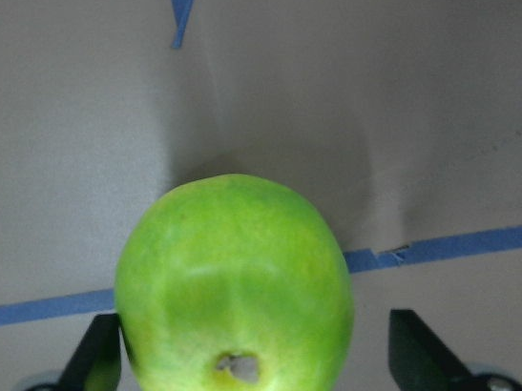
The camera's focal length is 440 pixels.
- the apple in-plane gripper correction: Left 7 millimetres, up 33 millimetres.
